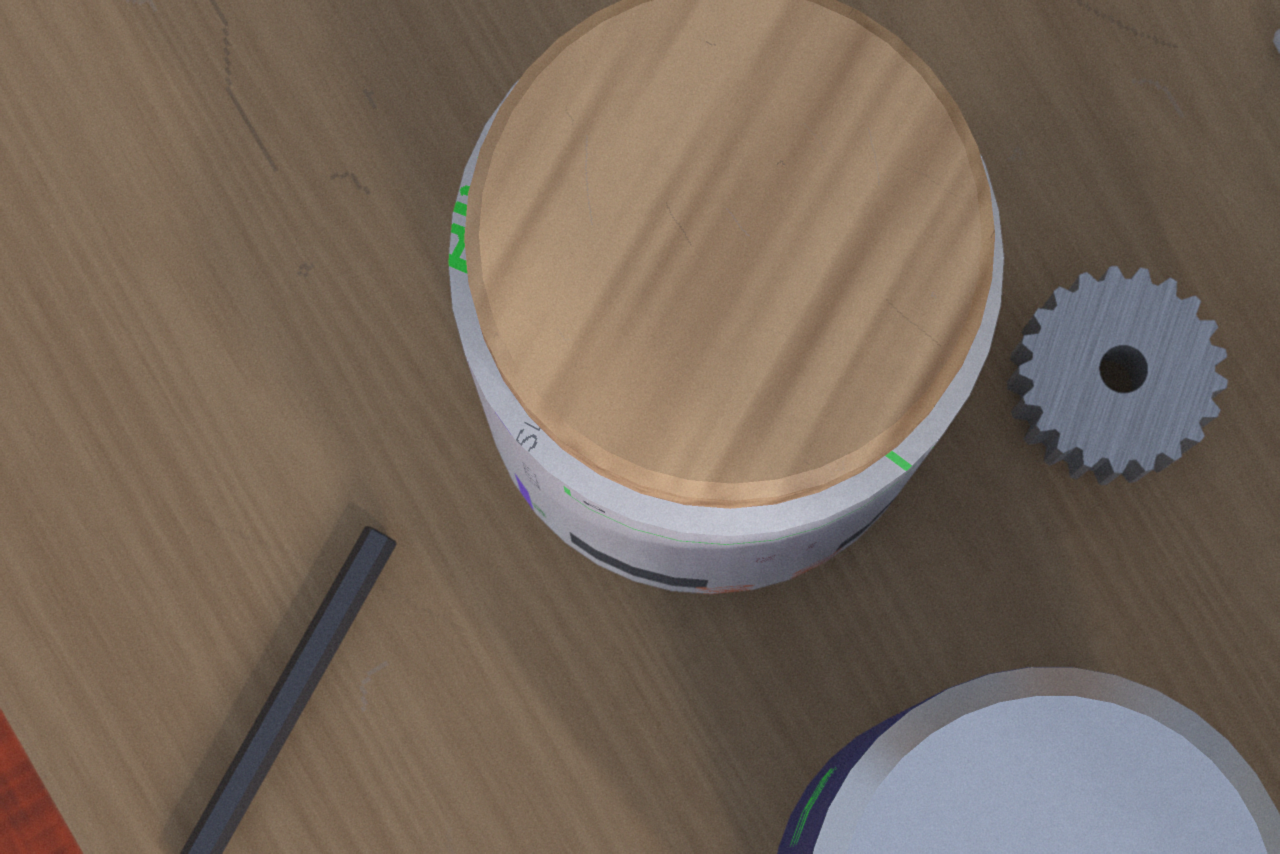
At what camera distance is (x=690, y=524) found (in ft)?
1.53

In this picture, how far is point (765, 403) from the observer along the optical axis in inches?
17.73

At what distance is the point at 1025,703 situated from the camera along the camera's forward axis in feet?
1.50

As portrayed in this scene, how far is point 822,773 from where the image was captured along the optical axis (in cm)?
55.0

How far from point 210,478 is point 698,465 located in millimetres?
156

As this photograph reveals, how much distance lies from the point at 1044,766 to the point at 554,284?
0.09 meters

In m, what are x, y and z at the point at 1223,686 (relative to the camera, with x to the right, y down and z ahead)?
(0.098, 0.044, 0.579)

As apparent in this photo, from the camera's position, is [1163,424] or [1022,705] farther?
[1163,424]

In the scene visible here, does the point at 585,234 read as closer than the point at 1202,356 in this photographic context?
Yes

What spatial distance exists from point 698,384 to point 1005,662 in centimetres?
14.7

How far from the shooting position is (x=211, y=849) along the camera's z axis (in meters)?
0.57

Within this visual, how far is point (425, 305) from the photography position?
0.59 meters

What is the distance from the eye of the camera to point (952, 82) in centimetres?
59.2

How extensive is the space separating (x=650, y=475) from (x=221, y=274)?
6.26 inches

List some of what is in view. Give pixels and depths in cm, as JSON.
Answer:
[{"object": "jar", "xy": [723, 283], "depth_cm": 45.2}]

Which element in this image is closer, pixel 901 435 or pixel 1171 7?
pixel 901 435

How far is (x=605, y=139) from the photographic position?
454 mm

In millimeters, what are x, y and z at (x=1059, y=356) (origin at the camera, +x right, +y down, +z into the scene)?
(69, -12, 567)
